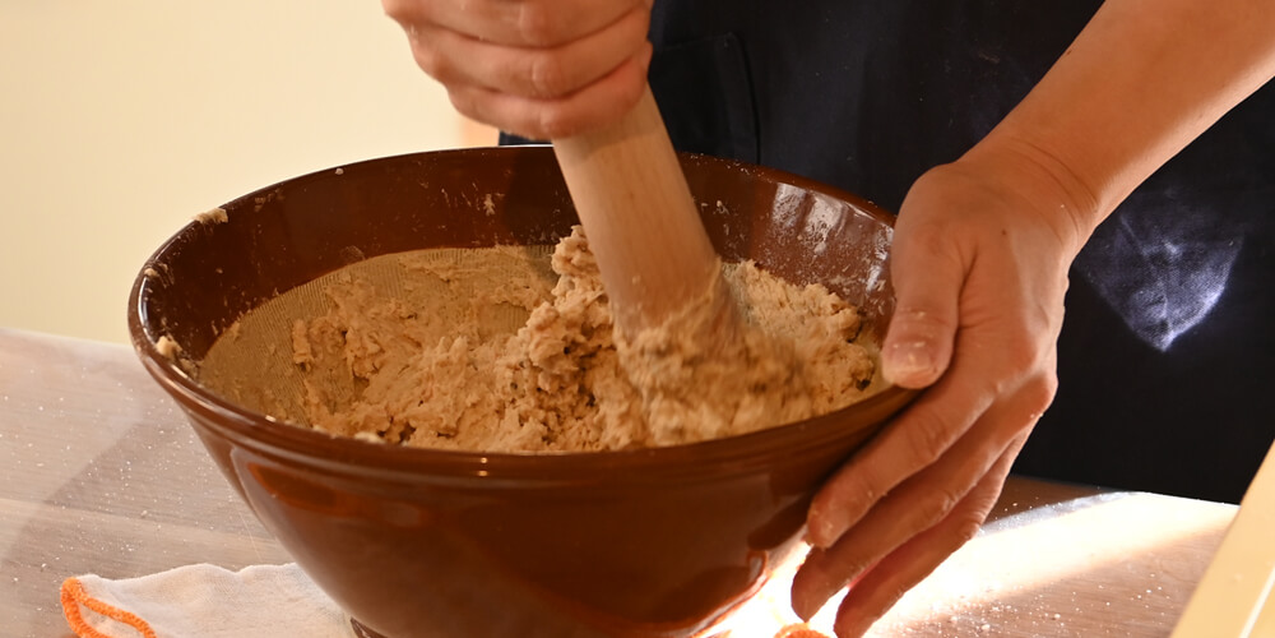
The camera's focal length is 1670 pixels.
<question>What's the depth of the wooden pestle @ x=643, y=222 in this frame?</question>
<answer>0.785 meters</answer>
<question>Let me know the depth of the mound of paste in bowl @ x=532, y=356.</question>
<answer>0.836 meters</answer>
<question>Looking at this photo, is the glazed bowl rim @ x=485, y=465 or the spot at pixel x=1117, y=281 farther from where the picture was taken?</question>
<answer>the spot at pixel x=1117, y=281</answer>
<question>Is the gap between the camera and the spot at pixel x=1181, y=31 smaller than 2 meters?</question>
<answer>yes</answer>
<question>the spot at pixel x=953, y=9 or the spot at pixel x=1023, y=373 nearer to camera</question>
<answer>the spot at pixel x=1023, y=373</answer>
